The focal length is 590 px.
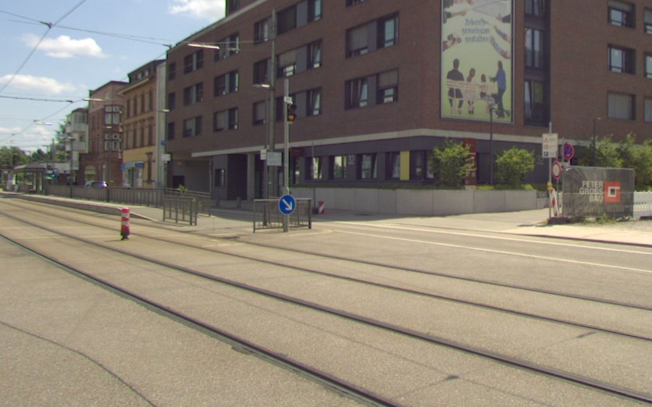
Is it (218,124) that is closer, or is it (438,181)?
(438,181)

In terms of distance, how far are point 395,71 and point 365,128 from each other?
3.60 metres

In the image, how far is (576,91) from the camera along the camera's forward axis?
32908 mm

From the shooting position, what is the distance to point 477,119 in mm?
29779

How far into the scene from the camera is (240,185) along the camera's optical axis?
49.2 meters

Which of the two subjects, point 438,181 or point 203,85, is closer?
point 438,181

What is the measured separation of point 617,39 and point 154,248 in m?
32.2

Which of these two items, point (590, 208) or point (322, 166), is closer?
point (590, 208)

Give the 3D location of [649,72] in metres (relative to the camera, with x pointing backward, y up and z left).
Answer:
(-36.77, 8.49, -21.69)

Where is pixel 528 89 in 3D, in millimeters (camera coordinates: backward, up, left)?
(-32038, 6265, -11447)

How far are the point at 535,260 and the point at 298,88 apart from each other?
29185 mm

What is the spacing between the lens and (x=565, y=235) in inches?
663

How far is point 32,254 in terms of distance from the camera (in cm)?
1337

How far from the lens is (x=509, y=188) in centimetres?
2808

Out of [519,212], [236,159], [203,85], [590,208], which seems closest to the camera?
[590,208]

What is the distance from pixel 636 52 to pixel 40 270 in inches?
1445

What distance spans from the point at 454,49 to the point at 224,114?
24618 mm

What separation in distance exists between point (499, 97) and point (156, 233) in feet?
63.1

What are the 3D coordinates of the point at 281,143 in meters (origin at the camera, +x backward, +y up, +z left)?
(-40.45, 3.96, 2.93)

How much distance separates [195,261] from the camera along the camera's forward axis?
1157 cm

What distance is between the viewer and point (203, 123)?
52.7 m

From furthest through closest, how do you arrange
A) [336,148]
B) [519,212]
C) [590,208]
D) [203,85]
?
[203,85]
[336,148]
[519,212]
[590,208]

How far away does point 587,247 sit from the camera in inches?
544
